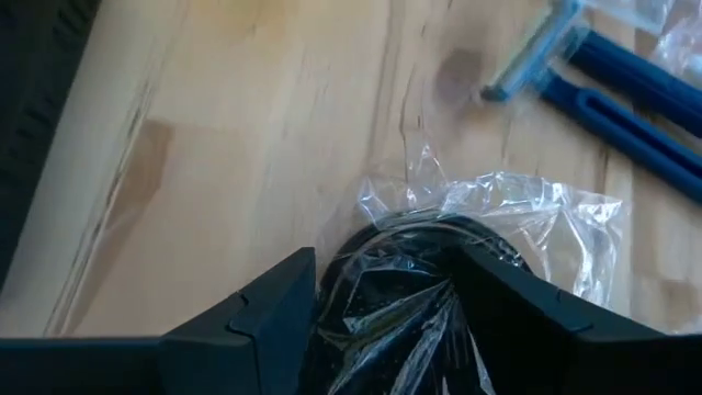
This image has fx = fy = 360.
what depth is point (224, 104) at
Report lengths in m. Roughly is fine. 0.11 meters
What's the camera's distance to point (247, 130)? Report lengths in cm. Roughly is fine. 11 centimeters
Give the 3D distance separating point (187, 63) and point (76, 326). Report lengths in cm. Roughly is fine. 8 centimeters
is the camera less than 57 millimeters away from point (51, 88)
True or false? false
